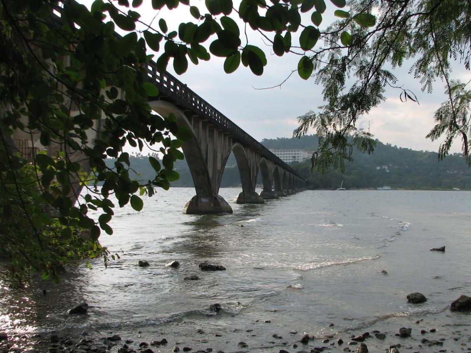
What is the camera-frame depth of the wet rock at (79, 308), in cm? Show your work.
Edge pixels: (68, 313), (88, 307)
True size across the view ~ 33.4 cm
Size in the image = sqrt((88 - 68)**2 + (313 - 307)**2) = 21 px
Focal length ~ 410 px
Depth = focal length * true size / size in the image = 410 * 33.4 / 21 = 652.1 cm
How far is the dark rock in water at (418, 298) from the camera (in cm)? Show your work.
Edge pixels: (406, 299), (426, 297)
True size across the view ~ 36.9 cm
Size in the image = sqrt((426 - 406)**2 + (299 - 297)**2) = 20 px
Depth = focal length * true size / size in the image = 410 * 36.9 / 20 = 756.5 cm
